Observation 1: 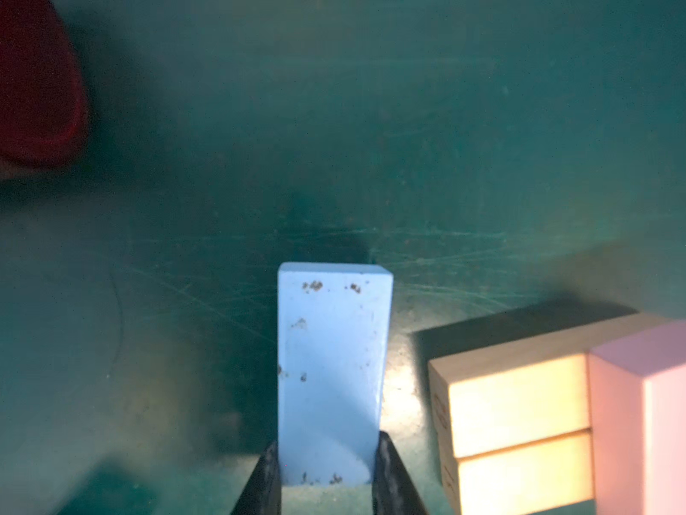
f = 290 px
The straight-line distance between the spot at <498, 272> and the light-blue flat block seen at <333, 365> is 6 cm.
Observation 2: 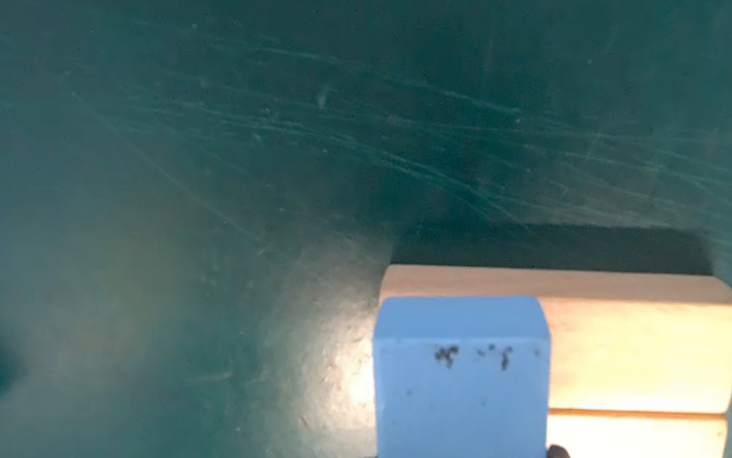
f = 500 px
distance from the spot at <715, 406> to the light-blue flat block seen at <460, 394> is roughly 6 cm
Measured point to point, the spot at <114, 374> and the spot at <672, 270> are 14 cm apart.
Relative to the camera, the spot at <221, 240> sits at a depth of 12 cm.
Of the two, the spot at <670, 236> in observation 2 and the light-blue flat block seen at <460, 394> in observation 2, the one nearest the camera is the light-blue flat block seen at <460, 394> in observation 2.
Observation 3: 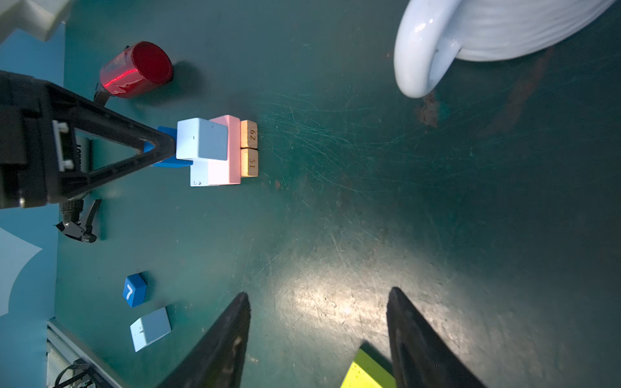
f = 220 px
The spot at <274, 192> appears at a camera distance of 21 cm.
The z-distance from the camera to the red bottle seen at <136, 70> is 27 cm.
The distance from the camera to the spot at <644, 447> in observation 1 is 8 cm.
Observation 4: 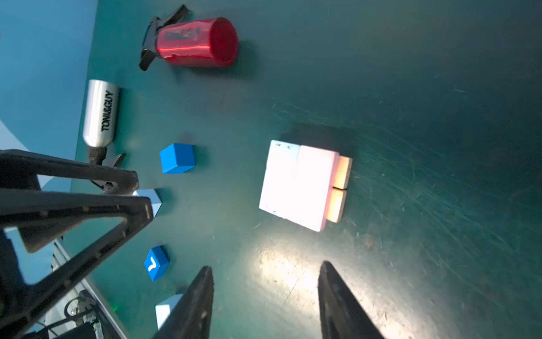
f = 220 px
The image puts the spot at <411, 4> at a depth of 17 cm.
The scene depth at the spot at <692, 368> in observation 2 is 9 cm.
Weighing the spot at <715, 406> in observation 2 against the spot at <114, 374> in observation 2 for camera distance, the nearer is the spot at <715, 406> in observation 2.
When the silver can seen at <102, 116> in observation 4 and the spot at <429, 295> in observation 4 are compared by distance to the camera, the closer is the spot at <429, 295> in observation 4.
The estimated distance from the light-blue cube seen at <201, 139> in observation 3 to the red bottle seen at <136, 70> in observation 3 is 18 cm.
